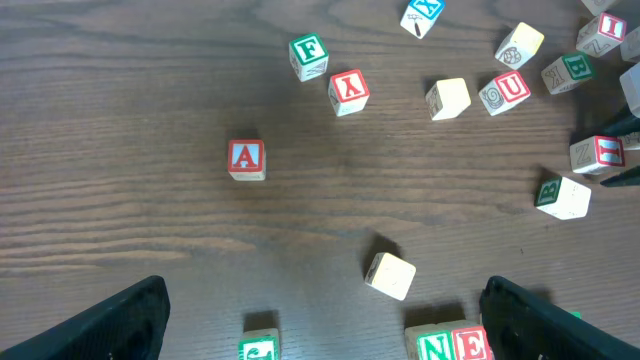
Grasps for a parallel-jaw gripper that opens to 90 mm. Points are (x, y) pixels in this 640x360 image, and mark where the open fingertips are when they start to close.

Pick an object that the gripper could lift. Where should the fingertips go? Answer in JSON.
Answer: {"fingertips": [[546, 53], [569, 105]]}

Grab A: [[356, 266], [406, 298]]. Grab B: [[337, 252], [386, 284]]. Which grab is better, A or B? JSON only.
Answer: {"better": "A", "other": "finger_hits_object"}

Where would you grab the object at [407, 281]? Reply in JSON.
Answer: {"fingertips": [[358, 261], [412, 287]]}

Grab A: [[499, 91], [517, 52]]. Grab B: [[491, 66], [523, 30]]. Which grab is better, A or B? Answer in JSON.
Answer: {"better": "B", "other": "finger_hits_object"}

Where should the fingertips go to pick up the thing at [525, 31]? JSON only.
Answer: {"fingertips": [[492, 38], [533, 64]]}

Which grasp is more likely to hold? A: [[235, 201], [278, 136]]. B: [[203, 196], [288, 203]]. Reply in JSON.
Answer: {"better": "A", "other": "misses"}

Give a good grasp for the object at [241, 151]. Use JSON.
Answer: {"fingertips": [[221, 163], [278, 164]]}

